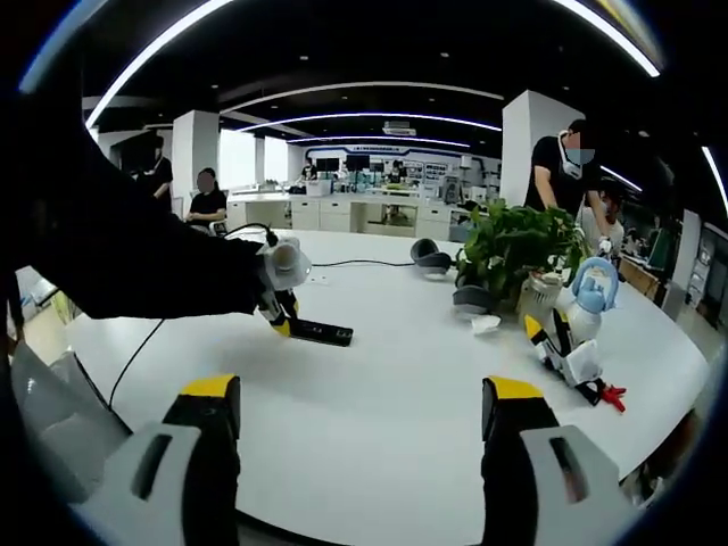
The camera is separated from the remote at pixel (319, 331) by 44.6 centimeters.
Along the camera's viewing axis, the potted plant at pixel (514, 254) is 48.5 centimeters out.
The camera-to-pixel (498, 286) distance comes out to 49.3 centimeters.
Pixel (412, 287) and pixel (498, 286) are 25.5 centimeters apart.
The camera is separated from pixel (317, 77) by 209.6 centimeters.
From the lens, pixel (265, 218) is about 302.8 centimeters away.
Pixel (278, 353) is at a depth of 39.9 centimeters.
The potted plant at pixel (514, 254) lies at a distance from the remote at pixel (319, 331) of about 47.1 centimeters.
